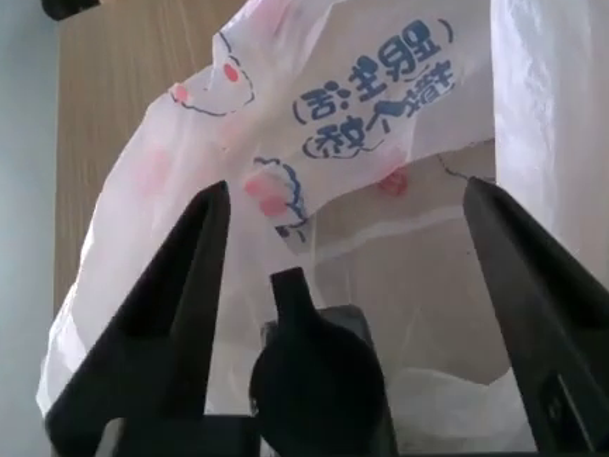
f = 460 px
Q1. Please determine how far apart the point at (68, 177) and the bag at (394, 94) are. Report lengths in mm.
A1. 253 millimetres.

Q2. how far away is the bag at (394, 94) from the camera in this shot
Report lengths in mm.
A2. 277 millimetres.

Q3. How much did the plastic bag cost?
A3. The photo doesn't show a price, so I can't tell what it cost.

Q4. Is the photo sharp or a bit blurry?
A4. It is a bit blurry, with soft edges and little fine detail.

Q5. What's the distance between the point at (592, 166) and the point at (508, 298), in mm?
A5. 83 millimetres.

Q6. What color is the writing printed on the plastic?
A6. Dark blue

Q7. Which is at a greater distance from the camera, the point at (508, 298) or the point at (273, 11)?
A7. The point at (273, 11).

